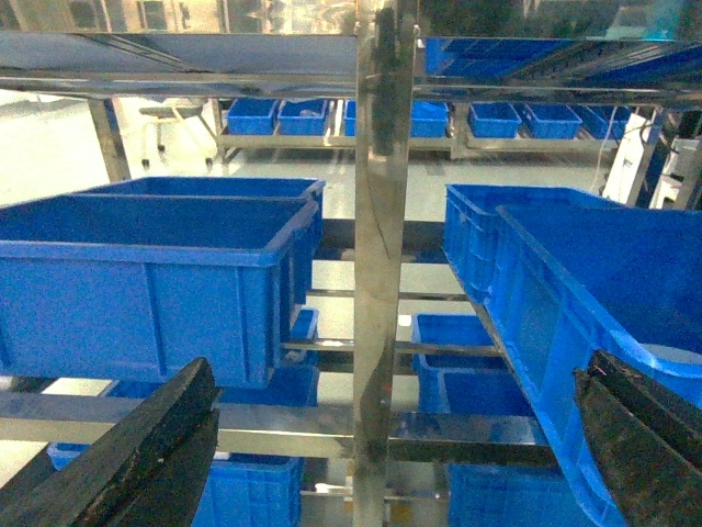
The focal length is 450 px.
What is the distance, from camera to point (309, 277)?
76.4 centimetres

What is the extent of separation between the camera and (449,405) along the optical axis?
3.035 feet

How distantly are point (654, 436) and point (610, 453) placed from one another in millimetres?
14

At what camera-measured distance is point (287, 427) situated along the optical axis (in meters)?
0.479

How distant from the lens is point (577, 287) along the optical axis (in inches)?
15.83

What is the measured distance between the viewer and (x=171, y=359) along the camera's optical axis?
1.663 feet

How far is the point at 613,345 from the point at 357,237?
0.684ft

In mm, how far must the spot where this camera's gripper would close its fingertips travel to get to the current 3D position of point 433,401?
922

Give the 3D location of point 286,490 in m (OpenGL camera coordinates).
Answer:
(-0.120, -0.351, -0.720)

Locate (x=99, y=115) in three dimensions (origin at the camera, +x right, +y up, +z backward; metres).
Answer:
(-0.608, 0.371, -1.026)

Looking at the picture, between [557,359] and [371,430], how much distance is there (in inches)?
7.92

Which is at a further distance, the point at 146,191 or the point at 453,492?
the point at 146,191

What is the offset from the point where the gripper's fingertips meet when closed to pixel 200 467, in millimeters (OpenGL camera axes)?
(-42, -18, 8)

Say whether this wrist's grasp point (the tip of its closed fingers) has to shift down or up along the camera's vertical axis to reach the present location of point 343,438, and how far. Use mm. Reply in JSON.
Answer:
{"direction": "down", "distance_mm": 152}

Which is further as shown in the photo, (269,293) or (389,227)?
(269,293)

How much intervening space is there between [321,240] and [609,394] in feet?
3.556

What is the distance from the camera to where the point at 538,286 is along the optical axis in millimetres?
506

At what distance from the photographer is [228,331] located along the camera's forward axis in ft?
1.603

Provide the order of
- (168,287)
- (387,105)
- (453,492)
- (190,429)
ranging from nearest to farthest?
(190,429) → (387,105) → (168,287) → (453,492)

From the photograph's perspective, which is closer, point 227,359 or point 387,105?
point 387,105

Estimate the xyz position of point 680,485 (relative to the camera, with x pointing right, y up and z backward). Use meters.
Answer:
(0.054, -0.036, -0.075)

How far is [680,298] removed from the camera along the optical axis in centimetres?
69.7

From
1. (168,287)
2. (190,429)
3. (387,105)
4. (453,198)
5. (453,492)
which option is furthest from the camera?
(453,198)

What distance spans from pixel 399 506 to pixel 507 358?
2.274 feet

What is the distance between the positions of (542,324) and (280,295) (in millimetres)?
308

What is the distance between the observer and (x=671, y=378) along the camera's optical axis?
0.289m

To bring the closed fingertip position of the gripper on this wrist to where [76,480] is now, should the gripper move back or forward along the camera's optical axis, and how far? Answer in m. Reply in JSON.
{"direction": "back", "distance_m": 0.035}
